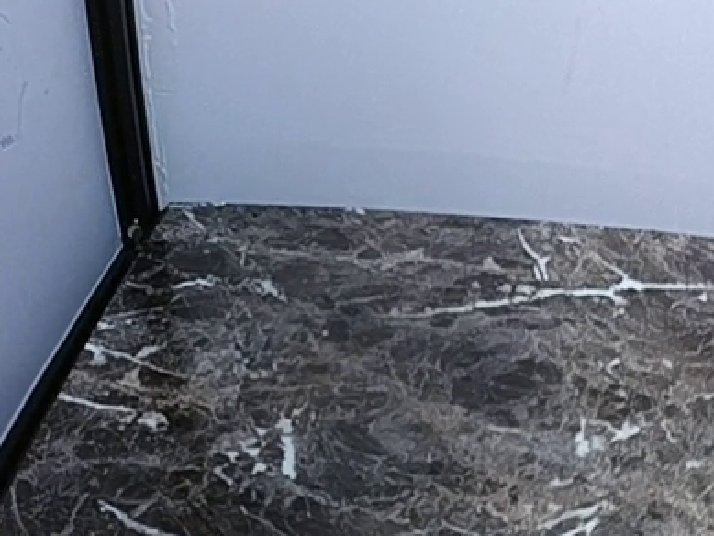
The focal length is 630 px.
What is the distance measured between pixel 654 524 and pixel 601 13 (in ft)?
1.190

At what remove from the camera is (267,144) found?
0.510 meters

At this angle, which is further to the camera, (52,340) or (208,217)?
(208,217)

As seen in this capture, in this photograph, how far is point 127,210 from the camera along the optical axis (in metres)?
0.523

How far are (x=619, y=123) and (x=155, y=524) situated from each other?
0.446 meters

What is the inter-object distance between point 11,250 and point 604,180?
1.502 feet

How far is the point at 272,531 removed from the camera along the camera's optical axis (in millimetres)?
252

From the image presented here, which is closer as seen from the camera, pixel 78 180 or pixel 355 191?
pixel 78 180

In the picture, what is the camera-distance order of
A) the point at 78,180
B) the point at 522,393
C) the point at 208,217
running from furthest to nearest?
the point at 208,217 > the point at 78,180 > the point at 522,393

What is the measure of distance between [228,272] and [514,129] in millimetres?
254

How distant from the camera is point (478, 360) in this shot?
352 mm

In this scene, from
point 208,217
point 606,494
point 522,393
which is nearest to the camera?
point 606,494

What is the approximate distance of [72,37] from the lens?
412 millimetres

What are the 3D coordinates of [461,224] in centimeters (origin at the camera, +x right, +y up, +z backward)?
(8.1, 3.3, -48.2)

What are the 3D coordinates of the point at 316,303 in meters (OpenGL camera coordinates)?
(-0.025, -0.022, -0.392)

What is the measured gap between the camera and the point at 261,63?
1.552 ft

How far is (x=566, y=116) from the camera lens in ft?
1.578

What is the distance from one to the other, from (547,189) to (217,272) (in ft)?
0.929

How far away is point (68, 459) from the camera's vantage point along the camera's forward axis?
0.276 meters

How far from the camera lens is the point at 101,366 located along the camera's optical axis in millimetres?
335

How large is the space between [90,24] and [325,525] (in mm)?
398

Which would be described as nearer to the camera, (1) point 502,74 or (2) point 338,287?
(2) point 338,287

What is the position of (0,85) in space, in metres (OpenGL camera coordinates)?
(-0.210, 0.112, -0.324)
